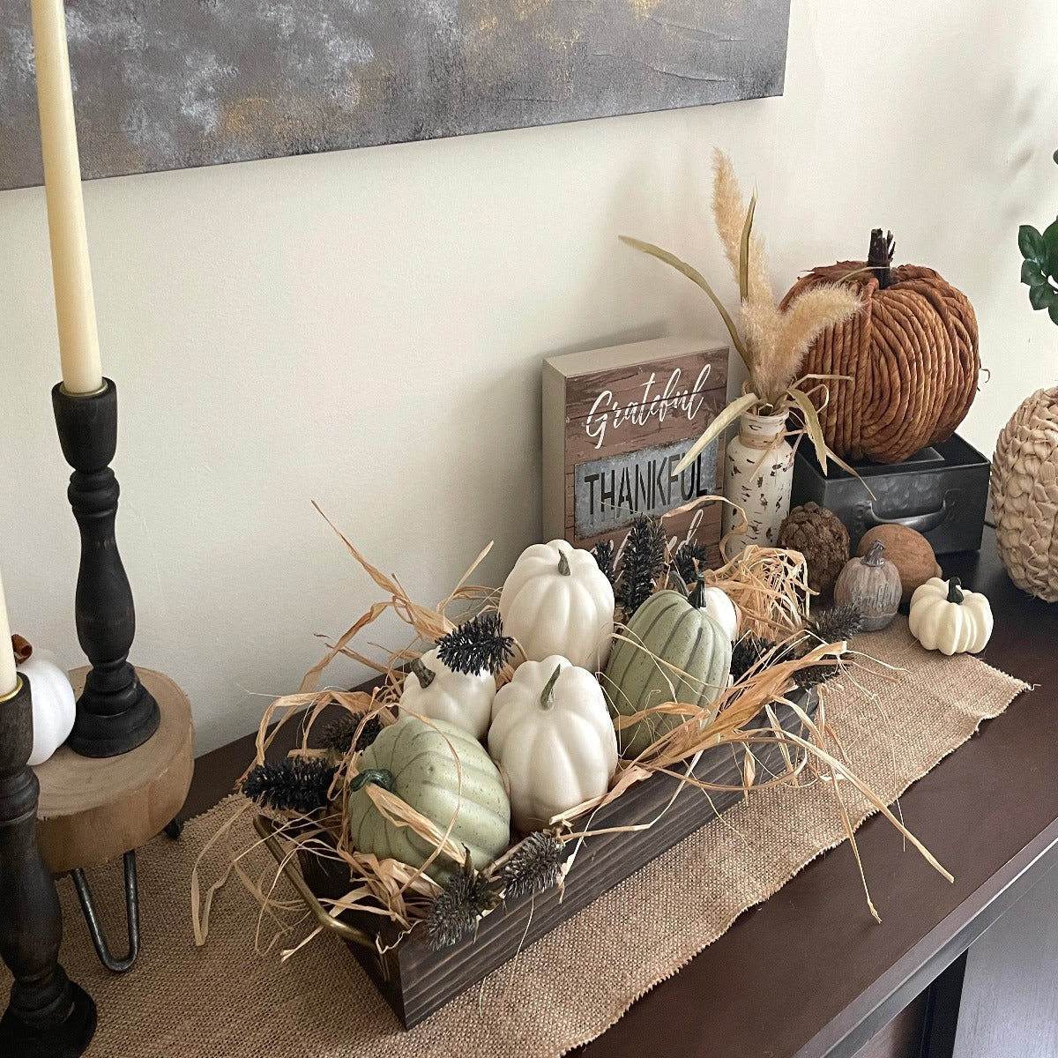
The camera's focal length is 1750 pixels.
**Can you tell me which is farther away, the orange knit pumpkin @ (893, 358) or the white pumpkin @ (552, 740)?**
the orange knit pumpkin

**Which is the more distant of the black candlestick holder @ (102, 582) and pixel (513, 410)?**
pixel (513, 410)

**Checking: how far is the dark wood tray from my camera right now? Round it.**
about 1.2 m

